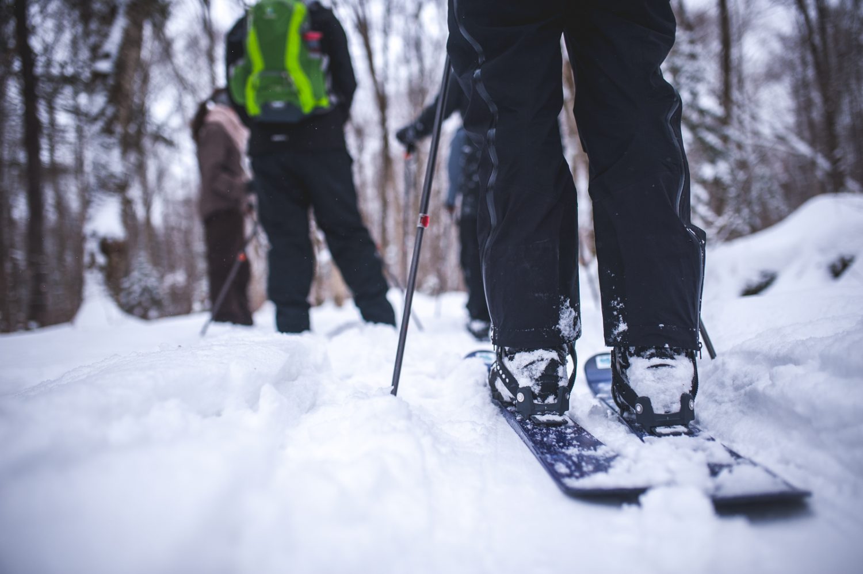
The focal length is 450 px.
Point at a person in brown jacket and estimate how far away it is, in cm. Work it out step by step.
Position in the image: (222, 200)
Edges: (216, 91), (231, 321)
Span in the image = sqrt((231 - 216)^2 + (321 - 91)^2) = 230 px
Real span: about 131.9 cm
Depth = focal length * real span / span in the image = 450 * 131.9 / 230 = 258.1 cm
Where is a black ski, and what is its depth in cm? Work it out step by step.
Position in the image: (722, 469)
Edges: (584, 372), (800, 500)
Span in the image = sqrt((800 - 584)^2 + (500 - 372)^2) = 251 px
Real span: about 39.6 cm
Depth = focal length * real span / span in the image = 450 * 39.6 / 251 = 71.0 cm
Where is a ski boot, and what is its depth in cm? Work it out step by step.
Position in the image: (655, 385)
Edges: (611, 356), (694, 411)
Span in the image = sqrt((694 - 611)^2 + (411 - 356)^2) = 100 px
Real span: about 19.3 cm
Depth = focal length * real span / span in the image = 450 * 19.3 / 100 = 86.8 cm
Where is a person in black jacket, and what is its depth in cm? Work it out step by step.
Position in the image: (465, 190)
Edges: (450, 76), (486, 337)
Span in the image = sqrt((486 - 450)^2 + (337 - 76)^2) = 263 px
Real span: about 130.8 cm
Depth = focal length * real span / span in the image = 450 * 130.8 / 263 = 223.8 cm
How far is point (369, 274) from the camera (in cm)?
194.5
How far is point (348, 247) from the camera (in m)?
1.931
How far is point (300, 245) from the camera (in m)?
1.904
